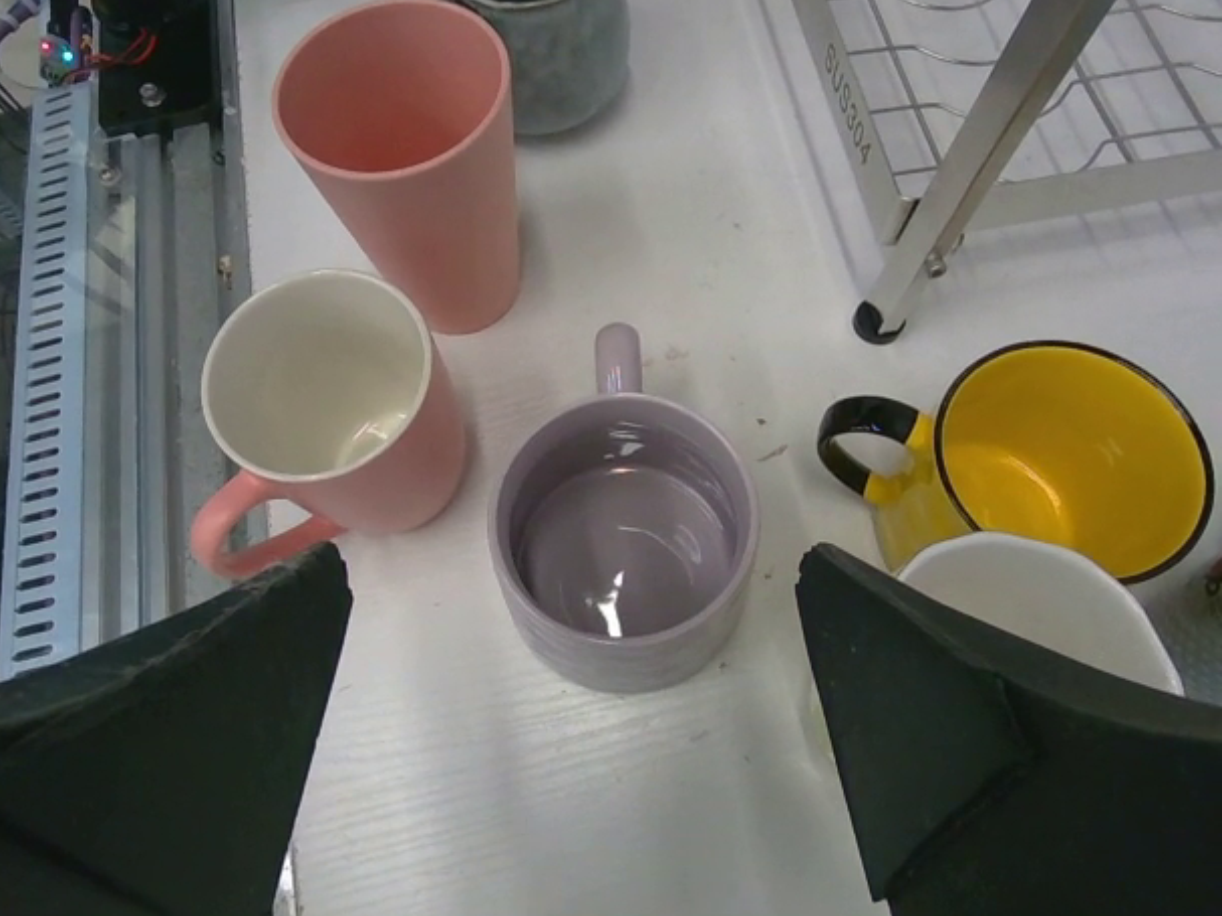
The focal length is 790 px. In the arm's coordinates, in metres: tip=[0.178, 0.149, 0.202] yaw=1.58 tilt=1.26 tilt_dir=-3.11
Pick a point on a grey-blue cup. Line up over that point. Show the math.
Grey-blue cup: pixel (566, 29)
Where the gripper would land: (601, 648)
Gap right in the image ≈ -0.013 m
Gap up in the image ≈ 0.284 m
Image right, in the arm's axes = (cos(yaw), sin(yaw)) = (cos(1.58), sin(1.58)) = (-0.009, 1.000)
Image up, in the arm's axes = (-sin(yaw), cos(yaw)) = (-1.000, -0.009)
Move = gap right × image right + gap up × image up = -0.013 × (-0.009, 1.000) + 0.284 × (-1.000, -0.009) = (-0.284, -0.016) m
Target = tip + move = (0.178, 0.149) + (-0.284, -0.016) = (-0.106, 0.133) m
Length of the move = √((-0.284)² + (-0.016)²) = 0.284 m
Lined up to begin with (within 0.02 m)? 0.284 ≥ 0.02, so no
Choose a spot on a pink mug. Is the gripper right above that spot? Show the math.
Pink mug: pixel (329, 401)
Where the gripper would land: (601, 648)
Gap right in the image ≈ -0.116 m
Gap up in the image ≈ 0.110 m
Image right, in the arm's axes = (cos(yaw), sin(yaw)) = (cos(1.58), sin(1.58)) = (-0.009, 1.000)
Image up, in the arm's axes = (-sin(yaw), cos(yaw)) = (-1.000, -0.009)
Move = gap right × image right + gap up × image up = -0.116 × (-0.009, 1.000) + 0.110 × (-1.000, -0.009) = (-0.109, -0.117) m
Target = tip + move = (0.178, 0.149) + (-0.109, -0.117) = (0.069, 0.032) m
Length of the move = √((-0.109)² + (-0.117)²) = 0.160 m
Lined up (within 0.02 m)? 0.160 ≥ 0.02, so no
